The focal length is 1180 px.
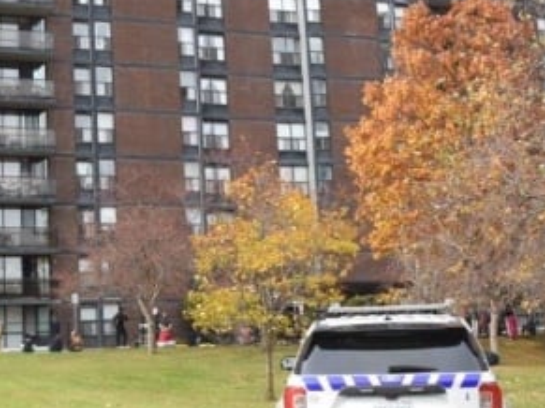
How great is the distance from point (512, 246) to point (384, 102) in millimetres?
24026

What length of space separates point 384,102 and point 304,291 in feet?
38.3

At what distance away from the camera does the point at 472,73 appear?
40.5 m

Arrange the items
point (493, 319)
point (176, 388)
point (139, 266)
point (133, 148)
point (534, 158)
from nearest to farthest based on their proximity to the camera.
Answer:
point (534, 158) → point (176, 388) → point (493, 319) → point (139, 266) → point (133, 148)

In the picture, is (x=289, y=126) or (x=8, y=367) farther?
(x=289, y=126)

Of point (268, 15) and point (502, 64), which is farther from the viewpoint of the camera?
point (268, 15)

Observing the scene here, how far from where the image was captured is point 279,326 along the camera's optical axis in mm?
29040

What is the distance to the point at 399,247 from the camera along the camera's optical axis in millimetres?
39183

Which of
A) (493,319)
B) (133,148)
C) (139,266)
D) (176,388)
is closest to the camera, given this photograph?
(176,388)

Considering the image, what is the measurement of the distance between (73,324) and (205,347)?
10.8 metres

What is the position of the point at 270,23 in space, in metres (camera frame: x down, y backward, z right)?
(-10.11, -66.08, -0.08)

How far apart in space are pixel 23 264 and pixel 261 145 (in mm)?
14361

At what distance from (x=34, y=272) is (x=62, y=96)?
29.9ft

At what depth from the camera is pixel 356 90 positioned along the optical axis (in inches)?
2638

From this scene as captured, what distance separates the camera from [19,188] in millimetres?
57945

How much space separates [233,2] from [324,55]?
5985 millimetres

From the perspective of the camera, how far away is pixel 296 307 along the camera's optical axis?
122 feet

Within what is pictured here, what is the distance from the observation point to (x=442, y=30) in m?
42.6

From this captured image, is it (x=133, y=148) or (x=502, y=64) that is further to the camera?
(x=133, y=148)

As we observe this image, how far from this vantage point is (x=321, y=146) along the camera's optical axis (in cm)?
6600

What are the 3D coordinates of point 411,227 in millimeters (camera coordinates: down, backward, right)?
(682, -37336, 4197)

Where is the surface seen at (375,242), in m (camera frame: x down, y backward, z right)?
(1.27, -41.31, 3.45)

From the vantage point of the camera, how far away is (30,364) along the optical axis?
38604 millimetres
